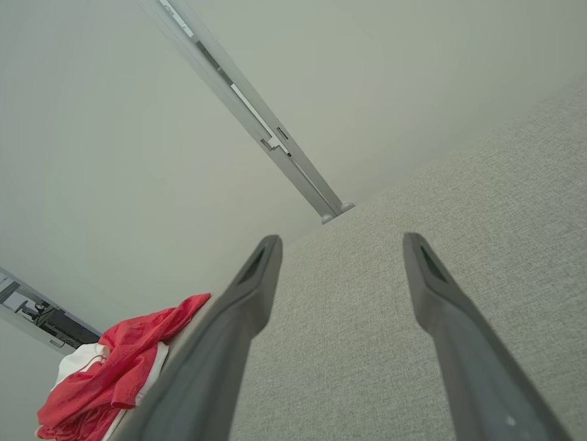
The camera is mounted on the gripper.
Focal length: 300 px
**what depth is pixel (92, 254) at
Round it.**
1.01 m.

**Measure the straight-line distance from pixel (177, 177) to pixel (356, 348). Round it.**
0.72 m.

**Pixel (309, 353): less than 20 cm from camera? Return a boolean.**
False

